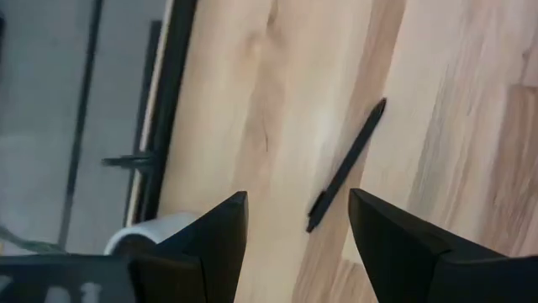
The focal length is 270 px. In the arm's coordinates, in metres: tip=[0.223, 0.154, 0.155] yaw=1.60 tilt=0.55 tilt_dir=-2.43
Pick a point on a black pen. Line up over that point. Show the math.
Black pen: at (325, 198)
Spot straight below the gripper: (344, 185)
Error right in the image ≈ -0.018 m
Error up in the image ≈ -0.012 m
Image right, in the arm's axes = (cos(yaw), sin(yaw)) = (cos(1.60), sin(1.60)) = (-0.029, 1.000)
Image up, in the arm's axes = (-sin(yaw), cos(yaw)) = (-1.000, -0.029)
Move = error right * image right + error up * image up = -0.018 * (-0.029, 1.000) + (-0.012) * (-1.000, -0.029) = (0.013, -0.018) m
Goal = tip + move = (0.223, 0.154) + (0.013, -0.018) = (0.236, 0.136) m
Distance to move = sqrt(0.013^2 + (-0.018)^2) = 0.022 m
Lined up before moving (within 0.02 m)? 0.022 >= 0.02, so no
